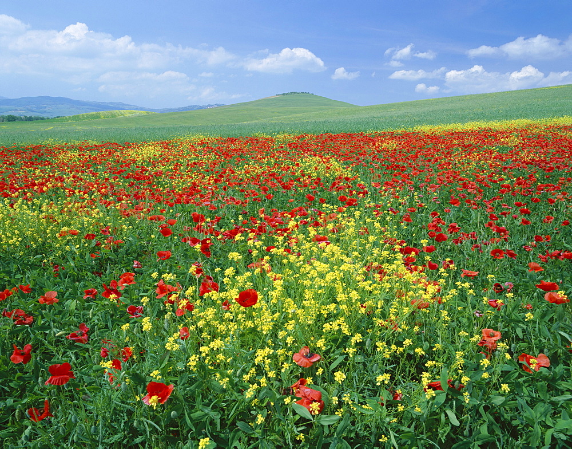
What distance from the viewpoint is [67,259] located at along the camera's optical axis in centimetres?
404

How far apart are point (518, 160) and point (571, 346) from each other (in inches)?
295

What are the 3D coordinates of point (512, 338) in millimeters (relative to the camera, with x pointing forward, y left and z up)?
(2506, -1711, -859)

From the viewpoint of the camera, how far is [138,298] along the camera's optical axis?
3209mm

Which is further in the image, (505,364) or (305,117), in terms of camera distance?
(305,117)

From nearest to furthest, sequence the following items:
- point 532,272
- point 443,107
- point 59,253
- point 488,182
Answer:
point 532,272 < point 59,253 < point 488,182 < point 443,107

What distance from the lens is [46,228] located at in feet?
14.9

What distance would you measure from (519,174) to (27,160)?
13312mm

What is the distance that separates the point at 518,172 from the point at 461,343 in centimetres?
694

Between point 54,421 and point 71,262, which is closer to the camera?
point 54,421

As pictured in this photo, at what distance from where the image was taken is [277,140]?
15742mm

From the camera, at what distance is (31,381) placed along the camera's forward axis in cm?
233

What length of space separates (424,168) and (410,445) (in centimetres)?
739

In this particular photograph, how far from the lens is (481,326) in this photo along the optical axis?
8.38ft

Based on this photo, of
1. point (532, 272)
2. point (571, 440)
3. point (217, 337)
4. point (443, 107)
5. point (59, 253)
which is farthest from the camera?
point (443, 107)

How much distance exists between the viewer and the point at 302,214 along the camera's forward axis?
16.2 feet

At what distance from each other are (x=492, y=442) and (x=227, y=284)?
228 cm

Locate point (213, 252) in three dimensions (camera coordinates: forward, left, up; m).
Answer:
(4.10, 0.90, -0.35)

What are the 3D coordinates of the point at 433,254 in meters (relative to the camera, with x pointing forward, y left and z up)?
(4.10, -1.82, -0.37)

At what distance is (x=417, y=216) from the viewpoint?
17.2 ft

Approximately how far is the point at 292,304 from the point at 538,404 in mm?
1580

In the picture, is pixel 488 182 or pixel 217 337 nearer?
pixel 217 337

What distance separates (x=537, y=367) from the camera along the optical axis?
2016 millimetres
